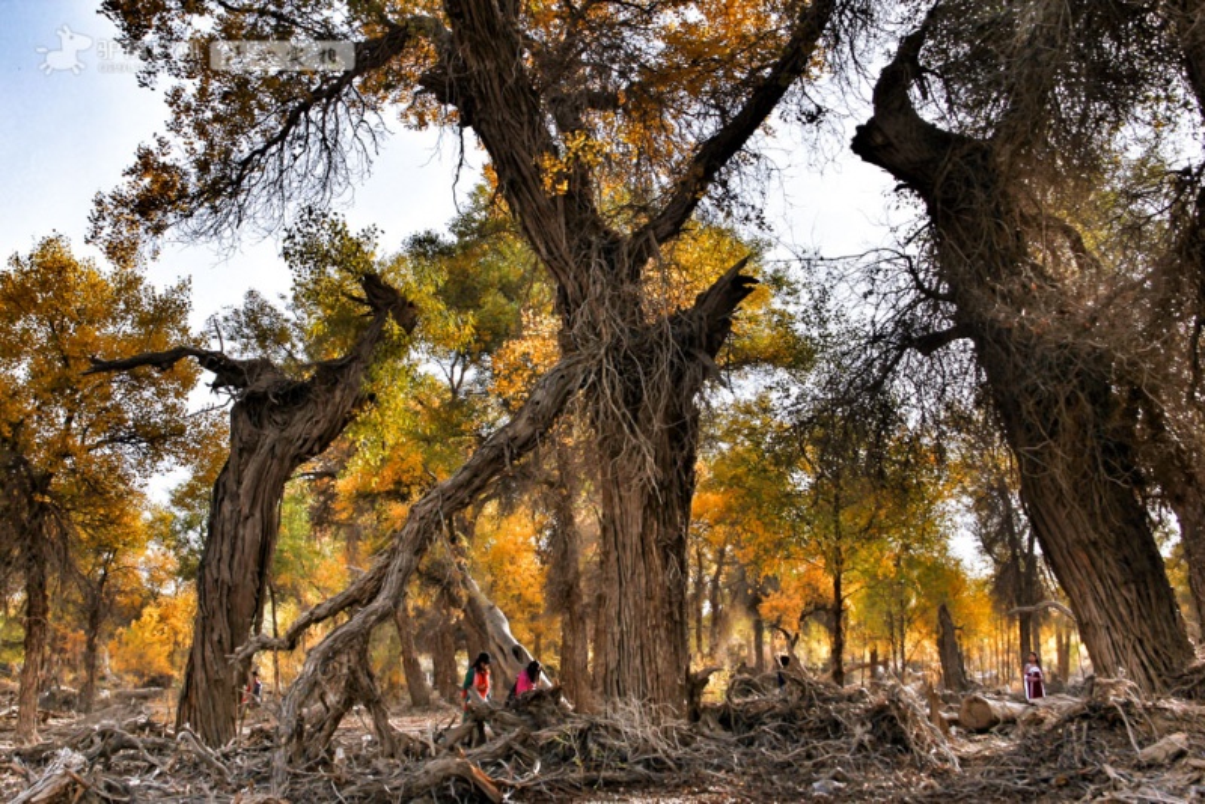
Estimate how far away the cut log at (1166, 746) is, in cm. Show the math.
Edges: (1141, 762), (1187, 735)
Actual span ~ 29.7 cm
Apparent span = sqrt((1187 - 1141)**2 + (762 - 735)**2) = 53 px
Focal length ~ 830 px
Depth = focal length * actual span / apparent span = 830 * 29.7 / 53 = 465.1 cm
